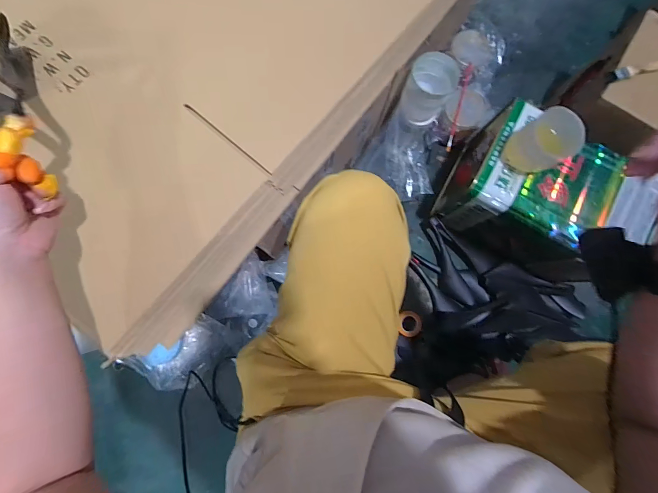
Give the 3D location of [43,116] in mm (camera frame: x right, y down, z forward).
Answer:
(-380, -173, 430)

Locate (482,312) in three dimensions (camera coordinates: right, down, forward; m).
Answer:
(0.384, 0.164, 0.804)

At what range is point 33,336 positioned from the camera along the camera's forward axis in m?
0.287

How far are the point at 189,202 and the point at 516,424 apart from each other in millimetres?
543

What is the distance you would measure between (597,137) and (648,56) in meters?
0.155

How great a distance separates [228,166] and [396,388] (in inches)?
15.89

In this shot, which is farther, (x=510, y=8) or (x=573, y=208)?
(x=510, y=8)

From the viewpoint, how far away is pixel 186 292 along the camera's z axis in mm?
448

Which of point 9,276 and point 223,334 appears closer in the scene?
point 9,276

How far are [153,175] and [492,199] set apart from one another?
58.1cm

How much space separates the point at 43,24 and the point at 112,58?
10.9 centimetres

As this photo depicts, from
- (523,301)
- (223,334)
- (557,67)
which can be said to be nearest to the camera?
(223,334)

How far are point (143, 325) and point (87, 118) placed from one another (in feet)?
0.934

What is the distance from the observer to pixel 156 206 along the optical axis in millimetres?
448

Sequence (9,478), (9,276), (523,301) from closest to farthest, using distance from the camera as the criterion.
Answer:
(9,478) → (9,276) → (523,301)

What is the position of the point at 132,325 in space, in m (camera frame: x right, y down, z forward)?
(-0.248, 0.100, 0.408)

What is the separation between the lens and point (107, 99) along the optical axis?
1.427 ft

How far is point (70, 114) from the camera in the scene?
0.430 m

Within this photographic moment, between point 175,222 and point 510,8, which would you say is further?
point 510,8

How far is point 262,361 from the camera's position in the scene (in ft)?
1.390

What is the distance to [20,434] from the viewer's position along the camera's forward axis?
0.842 feet

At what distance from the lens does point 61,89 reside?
0.435 meters

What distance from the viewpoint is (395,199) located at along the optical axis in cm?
41.8
